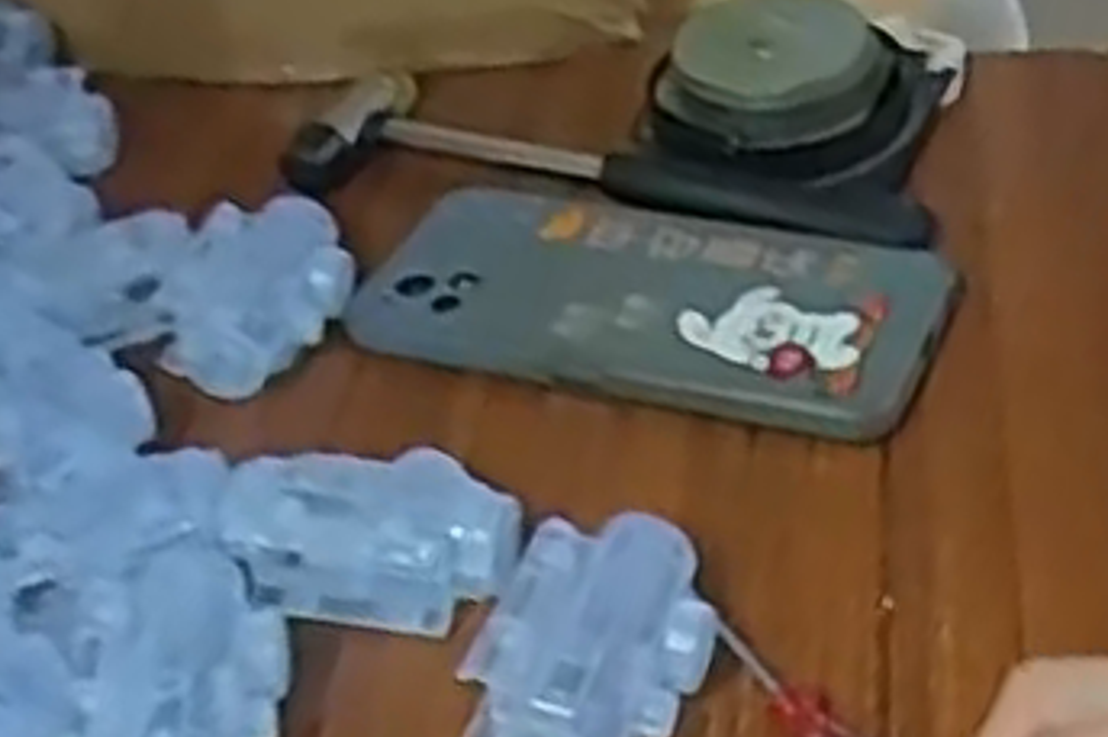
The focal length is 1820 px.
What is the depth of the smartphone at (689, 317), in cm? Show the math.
Edge pixels: (377, 266), (935, 359)
Physical span across the line of sight ~ 16.3 cm
Span in the image = sqrt((935 - 377)**2 + (359 - 266)**2) = 566 px
Depth = focal length * physical span / span in the image = 1820 * 16.3 / 566 = 52.4 cm
